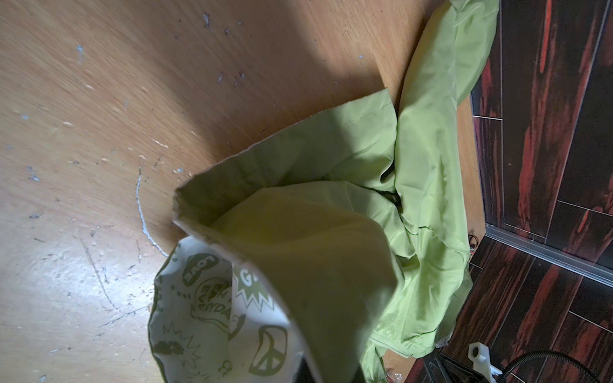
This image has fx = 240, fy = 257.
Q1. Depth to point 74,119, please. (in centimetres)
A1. 15.2

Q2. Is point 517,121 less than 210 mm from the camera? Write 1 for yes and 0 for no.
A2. 0

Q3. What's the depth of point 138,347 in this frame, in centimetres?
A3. 20.5

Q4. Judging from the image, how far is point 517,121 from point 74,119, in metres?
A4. 0.621

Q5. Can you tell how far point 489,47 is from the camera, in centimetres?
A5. 29.6

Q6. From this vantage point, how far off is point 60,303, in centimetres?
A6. 17.1

